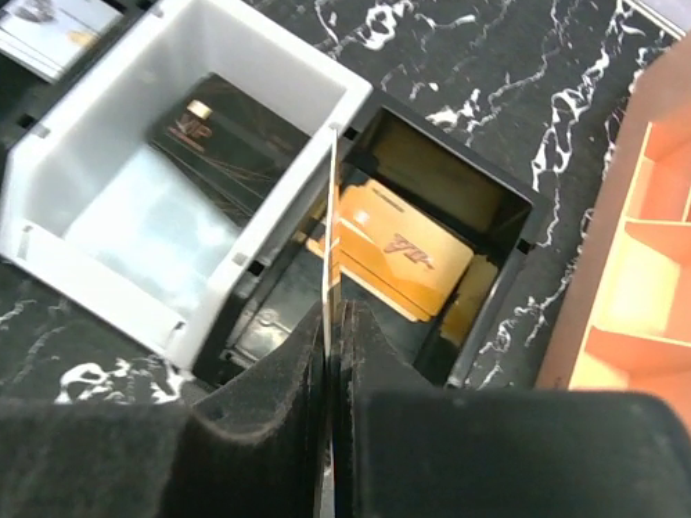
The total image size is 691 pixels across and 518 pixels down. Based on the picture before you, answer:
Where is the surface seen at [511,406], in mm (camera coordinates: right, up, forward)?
(10, -9, 33)

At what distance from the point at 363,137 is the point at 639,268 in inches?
8.29

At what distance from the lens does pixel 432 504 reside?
30 mm

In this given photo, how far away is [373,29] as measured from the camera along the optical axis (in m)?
0.41

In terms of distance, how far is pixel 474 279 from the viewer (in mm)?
331

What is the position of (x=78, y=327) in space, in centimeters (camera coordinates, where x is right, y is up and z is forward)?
(-15.2, -3.9, 31.6)

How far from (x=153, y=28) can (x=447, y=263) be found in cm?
22.2

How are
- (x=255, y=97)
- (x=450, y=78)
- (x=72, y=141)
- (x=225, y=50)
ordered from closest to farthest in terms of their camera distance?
(x=72, y=141) → (x=225, y=50) → (x=255, y=97) → (x=450, y=78)

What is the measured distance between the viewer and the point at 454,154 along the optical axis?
300 millimetres

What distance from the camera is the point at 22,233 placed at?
0.28 metres

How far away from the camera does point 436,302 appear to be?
0.35m

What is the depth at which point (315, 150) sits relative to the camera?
285 millimetres

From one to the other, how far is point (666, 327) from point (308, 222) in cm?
24.5

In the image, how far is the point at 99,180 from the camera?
32.3cm

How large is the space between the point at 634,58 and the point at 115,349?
455 millimetres

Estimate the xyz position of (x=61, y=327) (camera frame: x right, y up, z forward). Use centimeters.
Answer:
(-16.1, -3.9, 31.4)

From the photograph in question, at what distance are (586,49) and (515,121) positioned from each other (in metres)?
0.10

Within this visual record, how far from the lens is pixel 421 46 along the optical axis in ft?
1.34

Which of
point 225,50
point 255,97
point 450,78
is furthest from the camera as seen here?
point 450,78

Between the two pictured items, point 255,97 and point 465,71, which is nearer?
point 255,97

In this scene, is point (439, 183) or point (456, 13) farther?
point (456, 13)

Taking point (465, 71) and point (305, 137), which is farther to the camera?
point (465, 71)

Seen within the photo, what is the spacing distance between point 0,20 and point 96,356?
0.22 metres
